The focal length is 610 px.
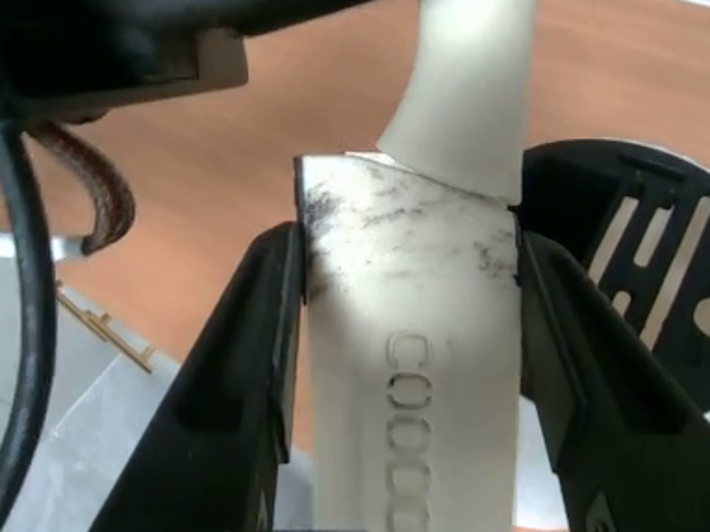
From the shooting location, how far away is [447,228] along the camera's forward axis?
4.85 inches

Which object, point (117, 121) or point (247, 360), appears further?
point (117, 121)

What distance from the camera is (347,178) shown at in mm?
127

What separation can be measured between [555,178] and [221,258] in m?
0.343

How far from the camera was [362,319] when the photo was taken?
0.123m

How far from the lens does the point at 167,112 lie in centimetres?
69.4

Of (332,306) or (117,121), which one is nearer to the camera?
(332,306)

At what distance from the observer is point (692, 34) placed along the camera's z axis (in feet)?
2.145

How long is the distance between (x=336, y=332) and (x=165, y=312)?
0.443 meters

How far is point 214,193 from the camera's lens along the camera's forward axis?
0.611m

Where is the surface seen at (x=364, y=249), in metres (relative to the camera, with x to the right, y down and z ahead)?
(0.002, -0.003, 0.124)

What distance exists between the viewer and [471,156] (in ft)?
0.400

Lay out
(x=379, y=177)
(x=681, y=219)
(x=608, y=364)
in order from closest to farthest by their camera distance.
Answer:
1. (x=608, y=364)
2. (x=379, y=177)
3. (x=681, y=219)

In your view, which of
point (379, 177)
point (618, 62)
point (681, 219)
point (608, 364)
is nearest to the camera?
point (608, 364)

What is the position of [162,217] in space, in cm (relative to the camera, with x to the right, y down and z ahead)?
(-19.1, -4.8, 60.1)

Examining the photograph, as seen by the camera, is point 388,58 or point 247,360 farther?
point 388,58

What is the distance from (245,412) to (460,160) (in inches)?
2.62

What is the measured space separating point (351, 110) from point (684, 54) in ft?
1.197

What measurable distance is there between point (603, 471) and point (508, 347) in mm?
42

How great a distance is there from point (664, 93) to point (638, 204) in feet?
1.292

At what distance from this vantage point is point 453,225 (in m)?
0.123

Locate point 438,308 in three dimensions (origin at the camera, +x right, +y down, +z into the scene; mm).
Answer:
(17, 9, 122)

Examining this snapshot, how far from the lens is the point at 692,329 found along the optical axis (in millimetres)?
253
